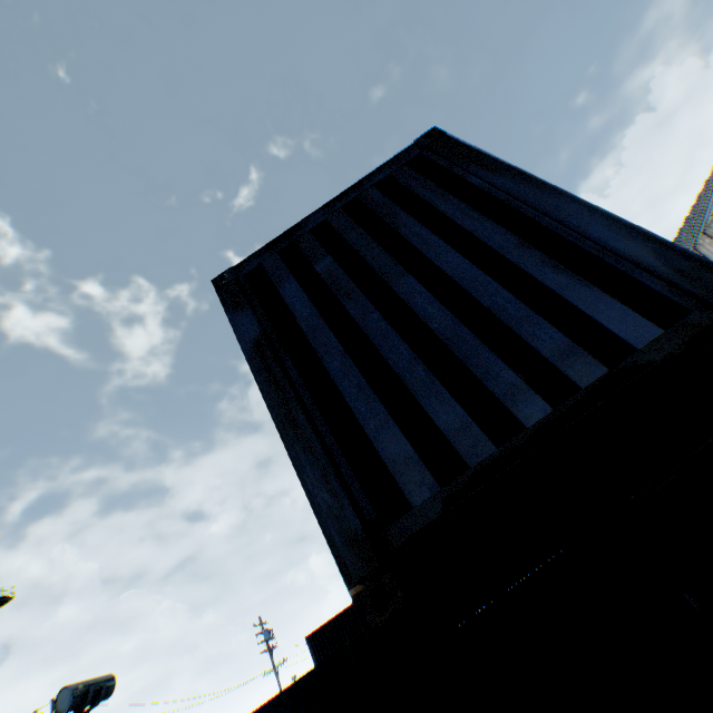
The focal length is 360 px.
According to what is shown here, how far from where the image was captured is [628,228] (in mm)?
2223

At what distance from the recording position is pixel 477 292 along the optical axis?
2.37 metres

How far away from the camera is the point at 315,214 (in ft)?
11.1

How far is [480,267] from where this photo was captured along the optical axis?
2.47 meters

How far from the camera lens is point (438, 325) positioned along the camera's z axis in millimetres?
2346

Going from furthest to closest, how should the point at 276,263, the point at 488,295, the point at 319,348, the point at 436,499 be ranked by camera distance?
the point at 276,263, the point at 319,348, the point at 488,295, the point at 436,499

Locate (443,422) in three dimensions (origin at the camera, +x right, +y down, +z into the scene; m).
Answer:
(0.50, 0.38, 2.03)

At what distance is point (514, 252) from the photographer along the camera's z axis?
2.44 metres

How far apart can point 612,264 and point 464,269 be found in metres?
0.87

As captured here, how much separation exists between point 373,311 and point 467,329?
0.68 metres

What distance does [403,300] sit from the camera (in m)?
2.54

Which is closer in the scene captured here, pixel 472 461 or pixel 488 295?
pixel 472 461

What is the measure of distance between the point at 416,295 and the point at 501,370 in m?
0.81

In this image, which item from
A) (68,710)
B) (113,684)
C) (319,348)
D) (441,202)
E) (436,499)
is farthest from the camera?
(113,684)

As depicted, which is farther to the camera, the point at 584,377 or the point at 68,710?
the point at 68,710

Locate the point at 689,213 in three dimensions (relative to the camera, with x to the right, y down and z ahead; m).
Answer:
(32.44, -13.97, 34.78)

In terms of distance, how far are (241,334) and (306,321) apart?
0.58 m

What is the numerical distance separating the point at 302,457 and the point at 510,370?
1.34 metres

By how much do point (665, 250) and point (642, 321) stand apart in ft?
1.69

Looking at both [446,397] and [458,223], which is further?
[458,223]

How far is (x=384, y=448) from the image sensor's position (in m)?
2.06

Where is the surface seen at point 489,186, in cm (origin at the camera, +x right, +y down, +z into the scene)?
(105, -134, 282)

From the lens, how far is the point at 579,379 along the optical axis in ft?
6.24
